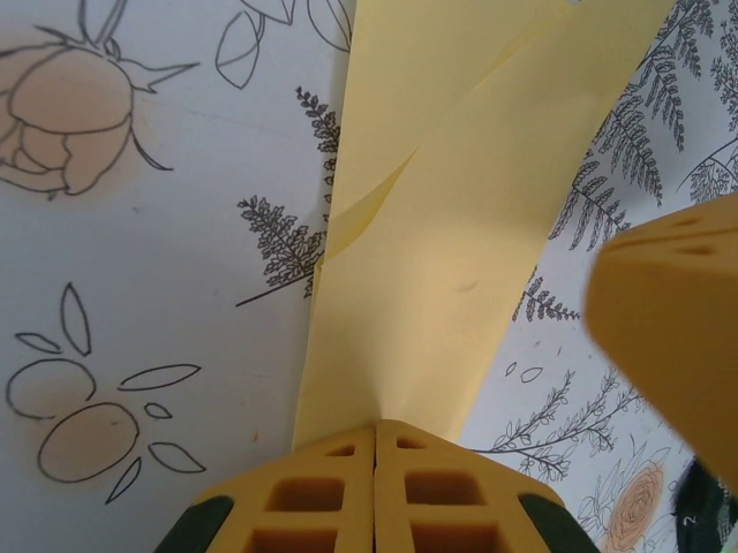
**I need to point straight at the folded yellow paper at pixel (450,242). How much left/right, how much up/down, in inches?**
Right by 0.6 inches / up by 1.5 inches

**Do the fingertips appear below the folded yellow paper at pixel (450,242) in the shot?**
Yes

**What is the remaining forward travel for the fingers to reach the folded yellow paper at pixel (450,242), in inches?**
0.6 inches

